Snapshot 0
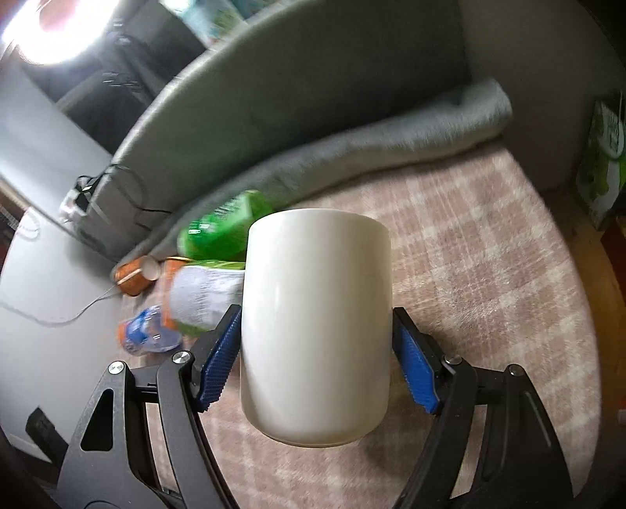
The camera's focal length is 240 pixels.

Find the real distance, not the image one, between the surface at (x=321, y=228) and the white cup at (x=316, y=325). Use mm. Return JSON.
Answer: {"estimate_mm": 35}
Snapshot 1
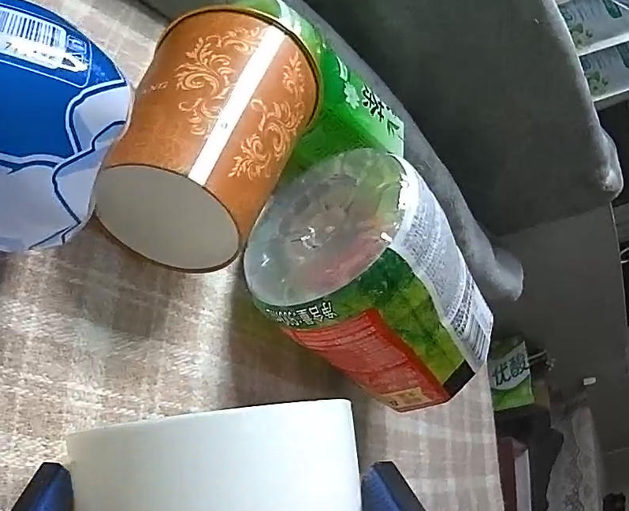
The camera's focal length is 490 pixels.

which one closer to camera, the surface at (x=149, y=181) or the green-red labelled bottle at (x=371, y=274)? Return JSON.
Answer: {"estimate": "surface at (x=149, y=181)"}
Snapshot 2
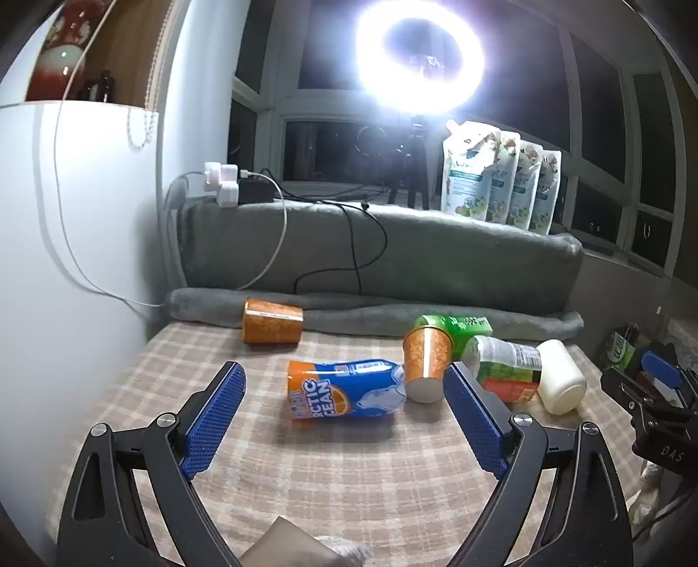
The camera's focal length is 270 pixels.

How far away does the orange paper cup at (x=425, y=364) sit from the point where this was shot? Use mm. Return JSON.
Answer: {"estimate_mm": 294}
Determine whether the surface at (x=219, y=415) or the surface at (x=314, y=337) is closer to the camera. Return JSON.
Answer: {"estimate": "surface at (x=219, y=415)"}
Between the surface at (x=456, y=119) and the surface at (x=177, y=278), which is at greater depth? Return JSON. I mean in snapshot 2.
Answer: {"estimate": "surface at (x=456, y=119)"}
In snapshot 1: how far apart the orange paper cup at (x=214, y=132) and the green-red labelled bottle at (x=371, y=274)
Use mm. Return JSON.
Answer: {"estimate_mm": 67}
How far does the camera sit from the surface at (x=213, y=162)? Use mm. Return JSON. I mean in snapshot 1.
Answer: {"estimate_mm": 132}
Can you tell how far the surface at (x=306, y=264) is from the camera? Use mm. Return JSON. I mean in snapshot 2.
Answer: {"estimate_mm": 441}
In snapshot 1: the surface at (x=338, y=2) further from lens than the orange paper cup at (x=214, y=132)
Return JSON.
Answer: {"estimate": true}
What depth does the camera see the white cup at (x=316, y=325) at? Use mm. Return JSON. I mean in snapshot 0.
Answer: {"estimate_mm": 80}
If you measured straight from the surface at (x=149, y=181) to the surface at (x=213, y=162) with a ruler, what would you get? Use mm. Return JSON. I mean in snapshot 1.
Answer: {"estimate_mm": 19}
